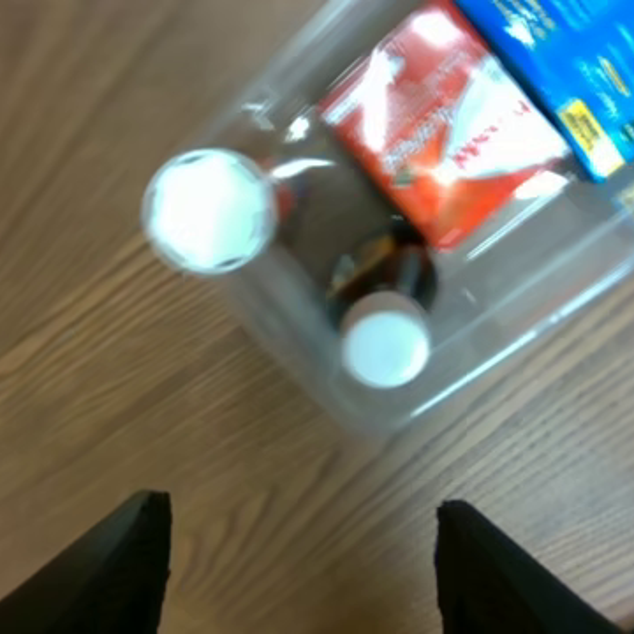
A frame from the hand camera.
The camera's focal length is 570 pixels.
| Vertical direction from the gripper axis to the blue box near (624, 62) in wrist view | Up |
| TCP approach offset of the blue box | 18.2 centimetres |
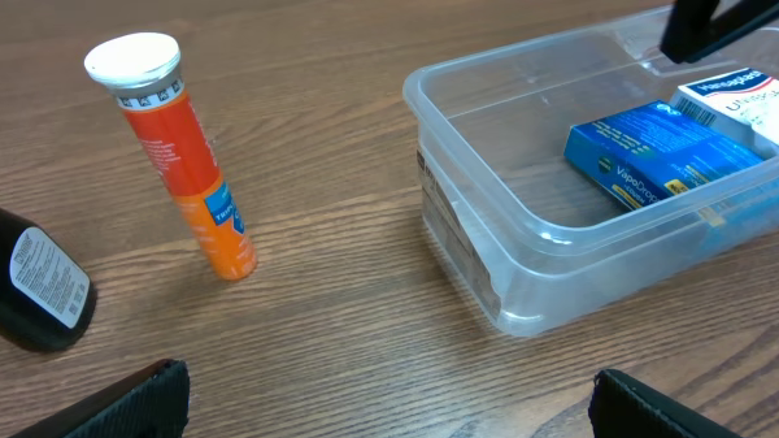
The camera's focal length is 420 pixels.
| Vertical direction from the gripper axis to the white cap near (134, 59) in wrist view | Up |
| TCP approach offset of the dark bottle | 9.9 centimetres |
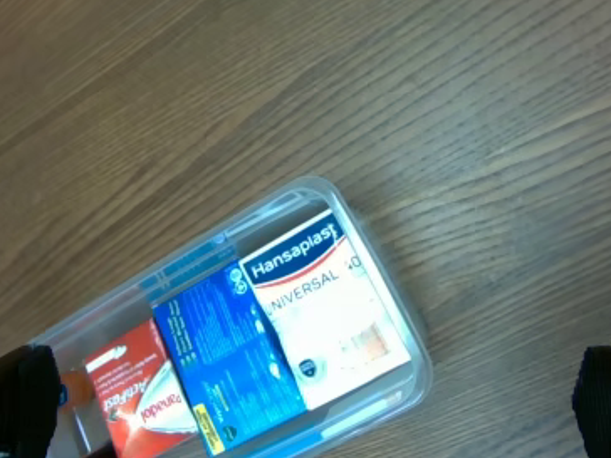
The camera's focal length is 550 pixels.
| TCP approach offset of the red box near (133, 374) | 22.9 centimetres |
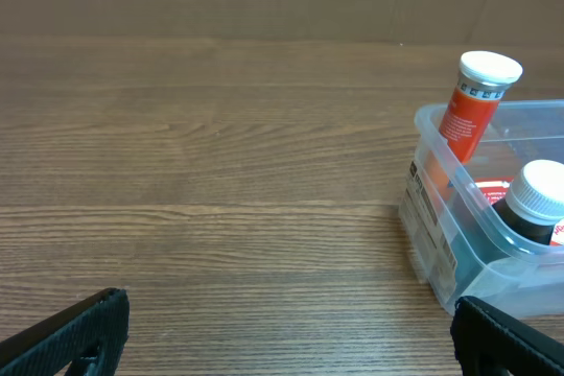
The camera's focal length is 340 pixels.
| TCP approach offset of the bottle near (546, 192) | 7.7 centimetres |
